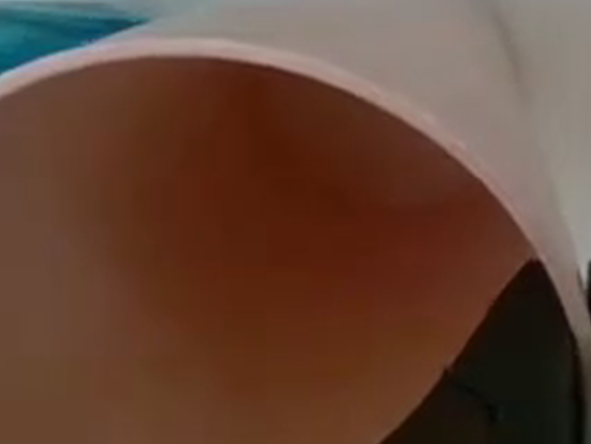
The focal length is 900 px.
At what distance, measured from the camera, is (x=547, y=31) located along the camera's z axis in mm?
195

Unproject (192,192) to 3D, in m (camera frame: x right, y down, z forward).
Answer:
(-0.016, -0.005, 0.156)

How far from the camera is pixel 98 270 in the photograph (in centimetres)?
13.9

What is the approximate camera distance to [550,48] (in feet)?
0.642

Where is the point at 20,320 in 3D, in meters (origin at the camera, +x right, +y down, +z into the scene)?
(-0.034, 0.012, 0.126)

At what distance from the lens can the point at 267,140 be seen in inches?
6.73

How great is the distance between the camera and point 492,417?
0.067 metres

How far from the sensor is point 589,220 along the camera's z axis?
0.662ft

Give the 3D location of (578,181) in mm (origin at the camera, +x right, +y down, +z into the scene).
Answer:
(65, -9, 201)

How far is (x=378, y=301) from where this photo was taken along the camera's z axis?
0.536 feet

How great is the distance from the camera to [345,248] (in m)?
0.173

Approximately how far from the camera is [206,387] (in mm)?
145
